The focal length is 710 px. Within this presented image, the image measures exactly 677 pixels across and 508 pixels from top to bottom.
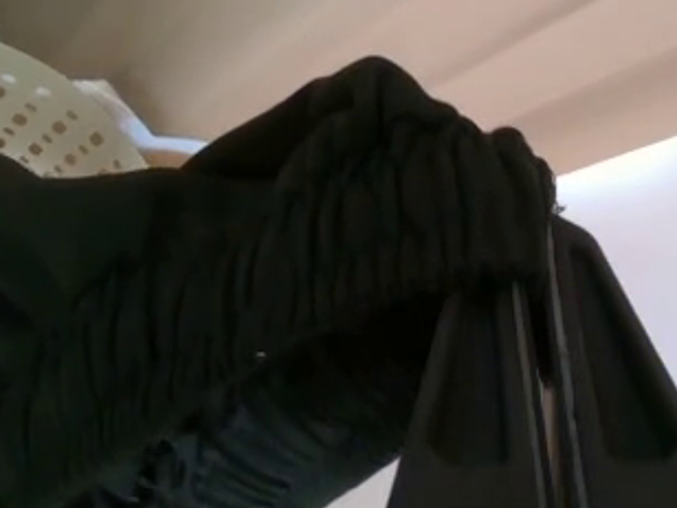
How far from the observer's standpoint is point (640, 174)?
0.903 m

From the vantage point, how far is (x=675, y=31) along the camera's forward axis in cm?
78.2

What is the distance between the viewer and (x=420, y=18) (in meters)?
0.905

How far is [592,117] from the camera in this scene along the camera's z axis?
0.939m

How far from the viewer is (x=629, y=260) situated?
859 millimetres

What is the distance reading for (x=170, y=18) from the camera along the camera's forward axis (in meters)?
1.065

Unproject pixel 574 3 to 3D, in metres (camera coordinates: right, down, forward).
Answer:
(0.274, -0.292, 0.791)

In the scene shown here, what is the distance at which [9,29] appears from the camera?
1177mm

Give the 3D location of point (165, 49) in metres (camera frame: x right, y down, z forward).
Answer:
(-0.250, -0.306, 1.132)

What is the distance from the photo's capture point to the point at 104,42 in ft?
3.793

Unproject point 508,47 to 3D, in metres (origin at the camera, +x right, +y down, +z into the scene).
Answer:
(0.220, -0.266, 0.893)

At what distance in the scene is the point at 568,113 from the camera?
37.68 inches
